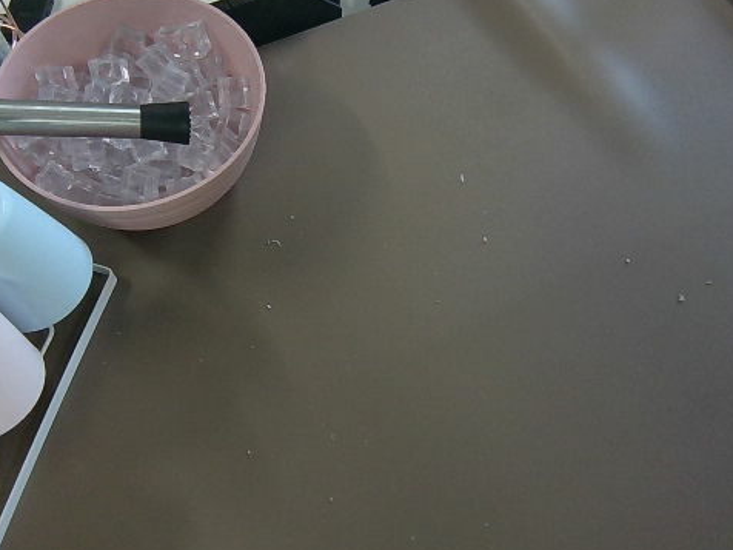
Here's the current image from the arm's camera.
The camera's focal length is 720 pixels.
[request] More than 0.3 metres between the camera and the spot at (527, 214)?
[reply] yes
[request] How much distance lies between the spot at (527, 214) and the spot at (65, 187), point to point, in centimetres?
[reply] 36.9 centimetres
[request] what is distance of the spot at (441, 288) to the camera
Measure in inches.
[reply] 22.8 inches
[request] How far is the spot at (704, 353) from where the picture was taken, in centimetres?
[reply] 56.2 centimetres
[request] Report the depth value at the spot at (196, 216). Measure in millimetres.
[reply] 598 millimetres
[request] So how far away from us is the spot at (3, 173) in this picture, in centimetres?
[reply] 60.0 centimetres
